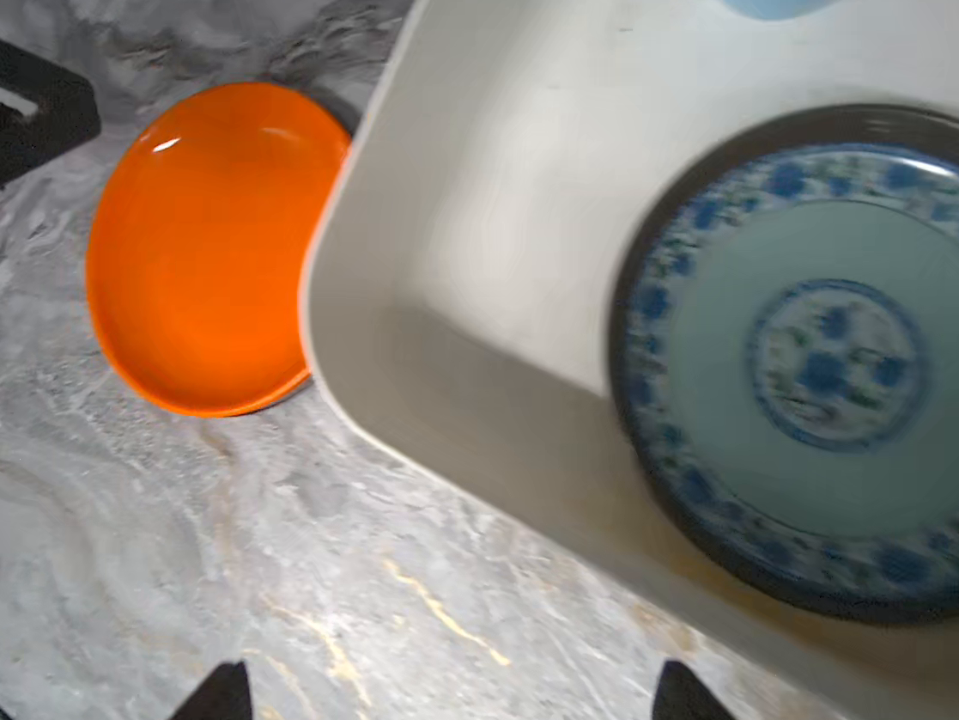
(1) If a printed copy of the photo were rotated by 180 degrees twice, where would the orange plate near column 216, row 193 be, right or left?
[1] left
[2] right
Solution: [1]
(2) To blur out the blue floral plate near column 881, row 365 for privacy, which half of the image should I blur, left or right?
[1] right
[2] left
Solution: [1]
